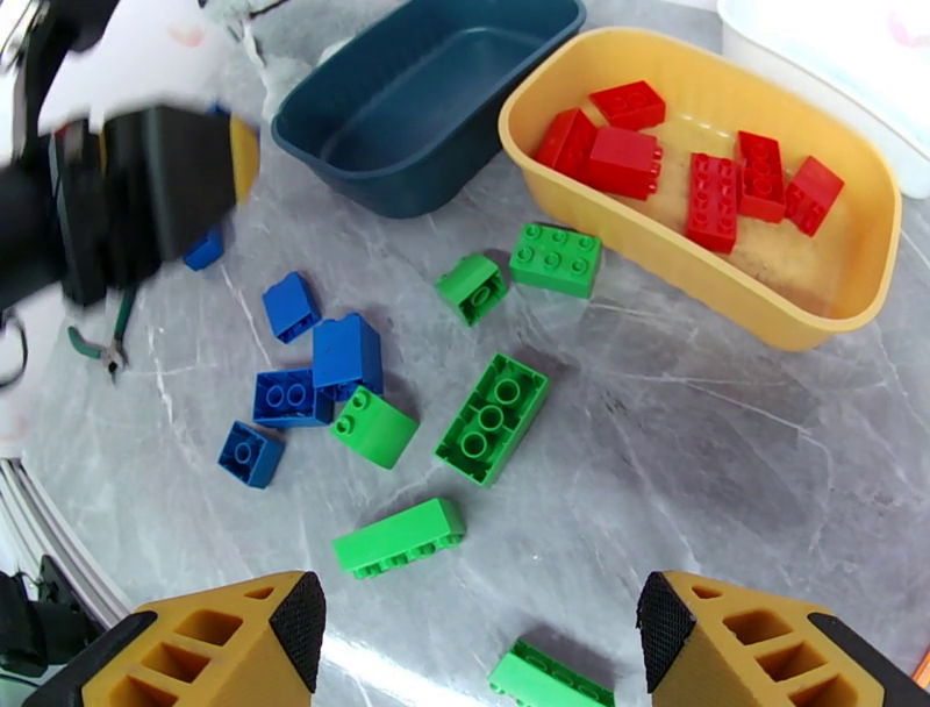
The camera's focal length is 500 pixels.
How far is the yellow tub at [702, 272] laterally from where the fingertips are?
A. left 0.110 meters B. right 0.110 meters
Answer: B.
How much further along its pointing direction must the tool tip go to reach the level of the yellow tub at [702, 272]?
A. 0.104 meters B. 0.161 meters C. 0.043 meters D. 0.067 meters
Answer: B.
